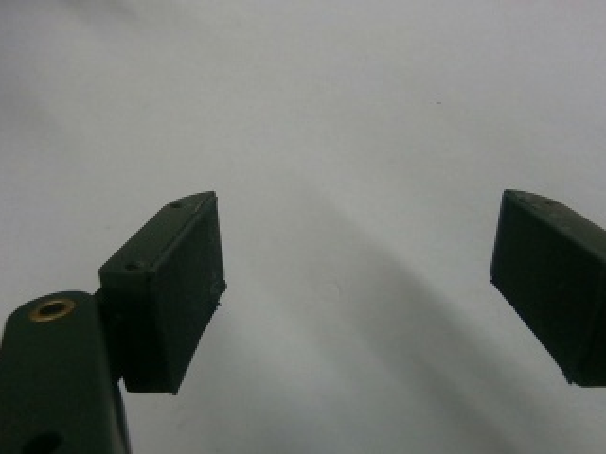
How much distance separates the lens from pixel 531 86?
0.163m

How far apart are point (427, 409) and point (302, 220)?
0.076 metres

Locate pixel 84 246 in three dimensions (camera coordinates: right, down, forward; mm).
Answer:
(-85, 8, 165)

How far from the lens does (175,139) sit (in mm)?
181

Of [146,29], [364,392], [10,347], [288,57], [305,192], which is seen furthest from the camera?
[146,29]

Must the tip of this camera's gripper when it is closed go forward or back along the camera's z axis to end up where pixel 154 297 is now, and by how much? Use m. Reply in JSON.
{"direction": "back", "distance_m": 0.041}

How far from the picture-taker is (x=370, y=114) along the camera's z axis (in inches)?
6.71

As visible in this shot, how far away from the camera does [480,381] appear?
0.398 feet

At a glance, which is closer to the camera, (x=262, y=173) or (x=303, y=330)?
(x=303, y=330)

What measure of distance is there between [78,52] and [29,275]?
12.1 centimetres

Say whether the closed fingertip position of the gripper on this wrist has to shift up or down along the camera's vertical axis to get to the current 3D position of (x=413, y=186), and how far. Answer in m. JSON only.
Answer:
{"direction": "up", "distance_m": 0.022}

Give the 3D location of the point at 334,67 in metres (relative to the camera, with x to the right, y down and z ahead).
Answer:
(0.014, -0.072, 0.185)

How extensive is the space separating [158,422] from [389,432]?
0.072m

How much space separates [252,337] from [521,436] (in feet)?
0.283

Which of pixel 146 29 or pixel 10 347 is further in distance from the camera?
pixel 146 29

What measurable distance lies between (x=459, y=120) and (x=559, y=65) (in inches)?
2.01

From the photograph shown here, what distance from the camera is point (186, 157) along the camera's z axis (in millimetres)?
176

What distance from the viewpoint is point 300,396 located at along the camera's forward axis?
129 mm

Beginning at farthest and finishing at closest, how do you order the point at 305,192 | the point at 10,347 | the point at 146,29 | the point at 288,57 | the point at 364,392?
the point at 146,29 > the point at 288,57 > the point at 305,192 > the point at 364,392 > the point at 10,347

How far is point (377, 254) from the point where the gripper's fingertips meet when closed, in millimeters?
35

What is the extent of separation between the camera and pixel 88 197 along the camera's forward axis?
17.5cm

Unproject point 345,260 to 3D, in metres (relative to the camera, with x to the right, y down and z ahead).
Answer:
(0.015, 0.012, 0.145)

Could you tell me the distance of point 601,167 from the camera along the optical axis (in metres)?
0.143

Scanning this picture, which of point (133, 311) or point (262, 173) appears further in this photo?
point (262, 173)

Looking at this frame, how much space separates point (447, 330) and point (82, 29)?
0.234 m

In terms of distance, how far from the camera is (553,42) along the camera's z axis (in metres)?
0.171

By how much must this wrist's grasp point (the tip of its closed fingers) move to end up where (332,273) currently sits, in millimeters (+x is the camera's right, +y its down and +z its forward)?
(-6, 10, 33)
